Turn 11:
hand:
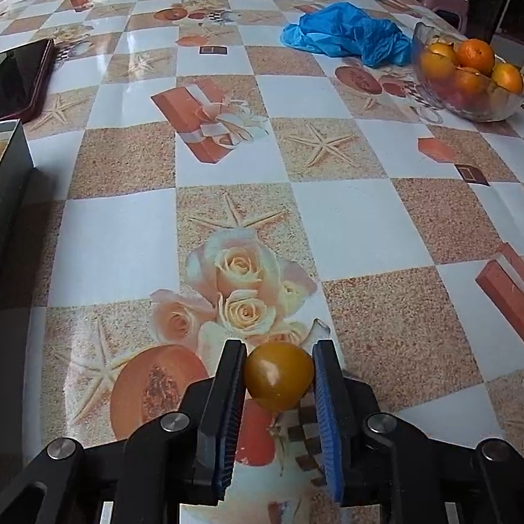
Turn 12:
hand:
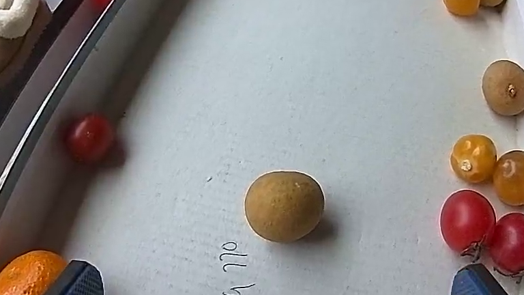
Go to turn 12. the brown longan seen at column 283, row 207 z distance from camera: 141 millimeters
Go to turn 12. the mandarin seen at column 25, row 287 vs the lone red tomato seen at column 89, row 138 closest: the mandarin
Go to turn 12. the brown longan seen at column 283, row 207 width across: 28 millimeters
